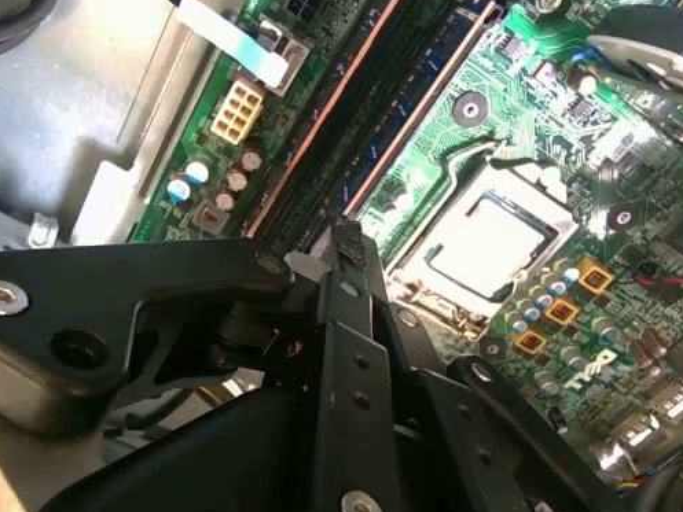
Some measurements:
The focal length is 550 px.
distance between the square silver processor at (x=505, y=227) and the motherboard at (x=513, y=113): 4.1 centimetres.
the square silver processor at (x=505, y=227) end-to-end length: 6.4 centimetres.
viewer distance to the motherboard at (x=513, y=113): 18.5 centimetres.
